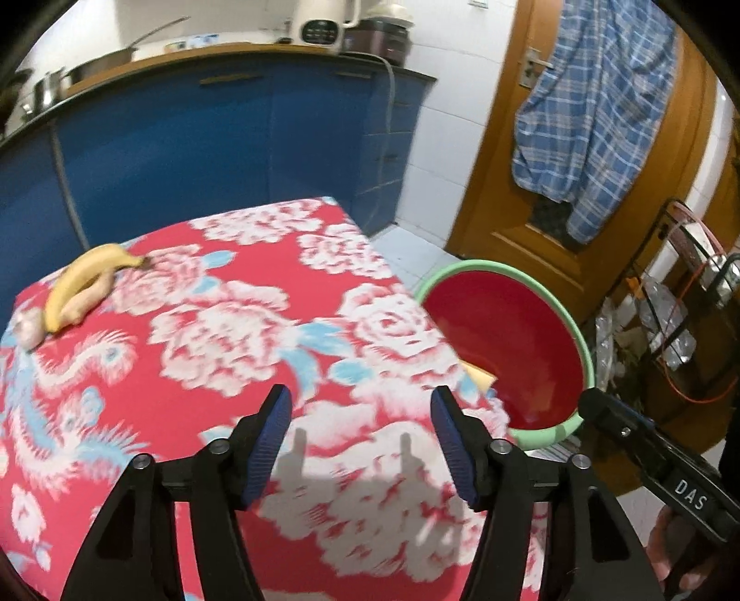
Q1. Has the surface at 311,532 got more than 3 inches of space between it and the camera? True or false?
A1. true

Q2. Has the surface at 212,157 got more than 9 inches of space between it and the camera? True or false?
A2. true

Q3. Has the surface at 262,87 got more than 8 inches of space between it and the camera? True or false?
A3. true

